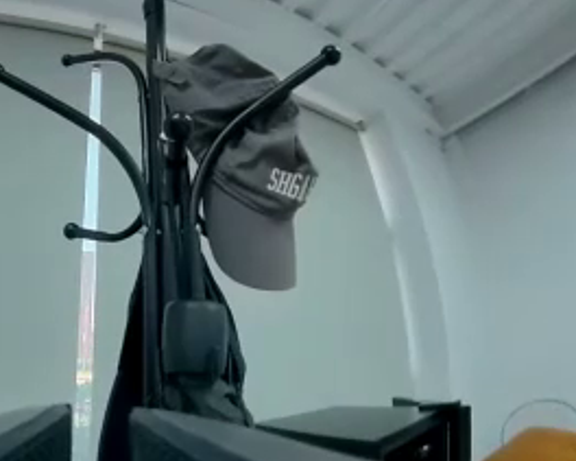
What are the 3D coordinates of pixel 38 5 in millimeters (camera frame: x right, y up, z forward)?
(-890, 986, 953)

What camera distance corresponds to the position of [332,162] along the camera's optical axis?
204.4 centimetres

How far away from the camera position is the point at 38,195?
2.610 feet

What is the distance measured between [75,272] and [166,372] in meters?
0.808

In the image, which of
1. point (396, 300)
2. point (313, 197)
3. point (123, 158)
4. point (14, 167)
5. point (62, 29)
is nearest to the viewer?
point (123, 158)

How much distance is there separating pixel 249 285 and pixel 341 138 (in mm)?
2039

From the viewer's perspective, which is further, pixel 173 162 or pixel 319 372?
pixel 319 372

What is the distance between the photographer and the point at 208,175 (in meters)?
0.333

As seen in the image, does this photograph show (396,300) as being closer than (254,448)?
No

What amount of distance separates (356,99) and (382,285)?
45.61 inches

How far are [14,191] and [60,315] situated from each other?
421 mm

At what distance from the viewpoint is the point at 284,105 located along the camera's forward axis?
367mm

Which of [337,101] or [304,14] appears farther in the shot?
[337,101]

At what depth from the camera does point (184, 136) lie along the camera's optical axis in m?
0.214

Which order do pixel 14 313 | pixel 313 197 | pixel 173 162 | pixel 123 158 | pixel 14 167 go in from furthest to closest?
pixel 313 197, pixel 14 167, pixel 14 313, pixel 123 158, pixel 173 162

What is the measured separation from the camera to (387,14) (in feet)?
6.408

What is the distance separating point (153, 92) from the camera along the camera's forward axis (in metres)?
0.349

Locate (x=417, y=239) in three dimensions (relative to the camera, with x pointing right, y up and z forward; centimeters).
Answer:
(76.3, -4.5, 211.8)

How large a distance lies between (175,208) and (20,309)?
0.723 metres

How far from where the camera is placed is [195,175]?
0.327 m

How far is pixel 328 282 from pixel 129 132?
3.600 feet

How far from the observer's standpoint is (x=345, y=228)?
6.200 ft

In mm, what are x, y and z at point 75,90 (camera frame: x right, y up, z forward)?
(-736, 558, 1016)
